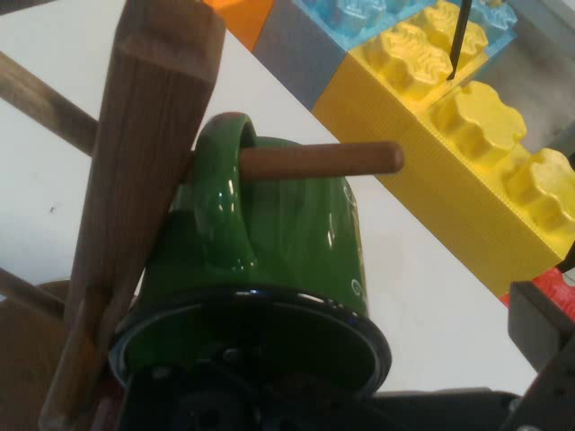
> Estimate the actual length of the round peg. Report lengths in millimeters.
44
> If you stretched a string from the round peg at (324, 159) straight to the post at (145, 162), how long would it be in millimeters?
47
